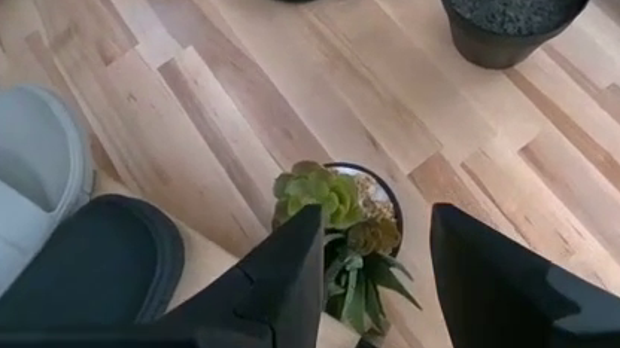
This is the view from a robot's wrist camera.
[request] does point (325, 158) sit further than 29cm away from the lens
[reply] Yes.
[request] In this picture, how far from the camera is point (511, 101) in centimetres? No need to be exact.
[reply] 46cm.
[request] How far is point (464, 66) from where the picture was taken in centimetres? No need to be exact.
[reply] 47cm.
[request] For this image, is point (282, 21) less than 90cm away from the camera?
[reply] Yes.
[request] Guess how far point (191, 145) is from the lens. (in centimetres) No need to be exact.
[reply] 50cm.
